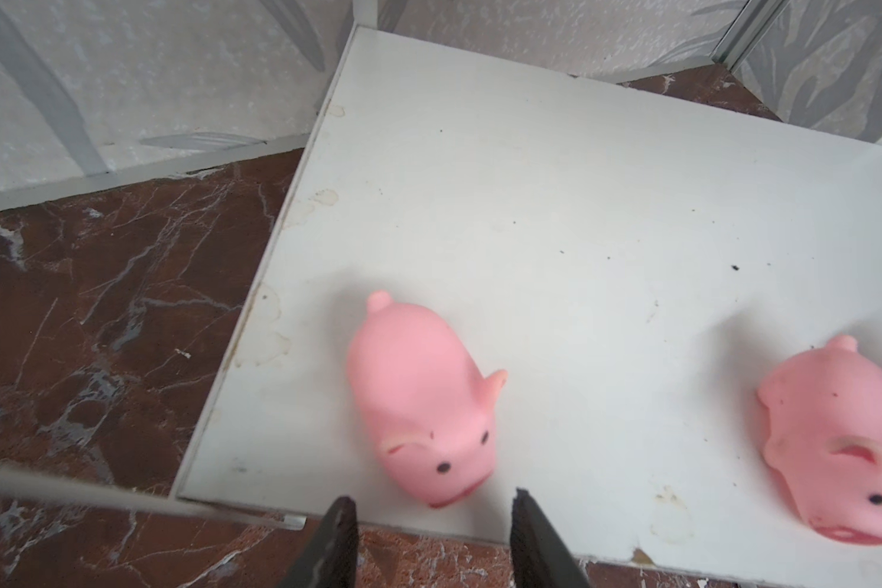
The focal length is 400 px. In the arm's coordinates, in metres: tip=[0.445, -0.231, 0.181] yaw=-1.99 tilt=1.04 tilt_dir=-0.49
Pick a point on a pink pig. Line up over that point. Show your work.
Pink pig: pixel (426, 399)
Where the gripper would land: (427, 523)
Gap right in the image ≈ -0.003 m
Gap up in the image ≈ 0.021 m
Image right, in the arm's axes = (cos(yaw), sin(yaw)) = (cos(-1.99), sin(-1.99)) = (-0.407, -0.913)
Image up, in the arm's axes = (-sin(yaw), cos(yaw)) = (0.913, -0.407)
Move = gap right × image right + gap up × image up = -0.003 × (-0.407, -0.913) + 0.021 × (0.913, -0.407) = (0.020, -0.006) m
New position = tip + move = (0.445, -0.231) + (0.020, -0.006) = (0.465, -0.237) m
Distance to move = √(0.020² + (-0.006)²) = 0.021 m
Lined up already (within 0.02 m)? 0.021 ≥ 0.02, so no
